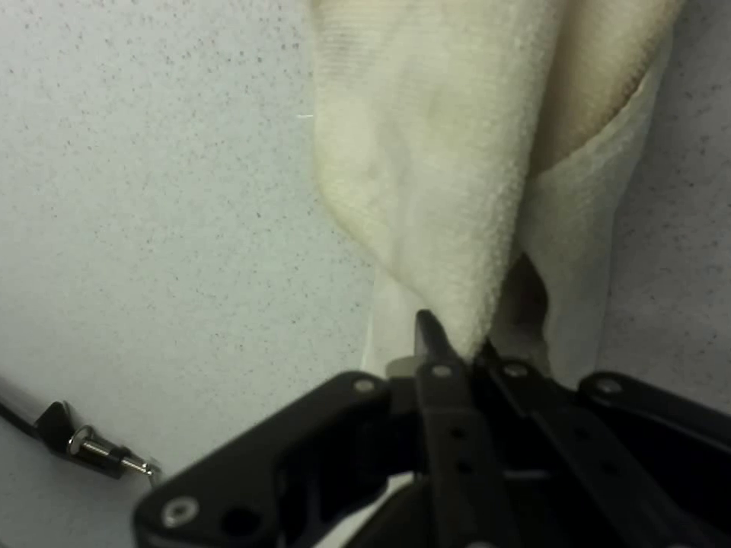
Between the point at <729, 410> and the point at <58, 291>, the more distant from the lens is the point at <58, 291>.
Comparing the point at <253, 204> with the point at <107, 433>, the object at greater depth is the point at <107, 433>.
The depth offset of the point at <61, 419> relative to the point at <156, 144> is 212 mm.
The camera is separated from the point at <469, 345> by 149 mm.
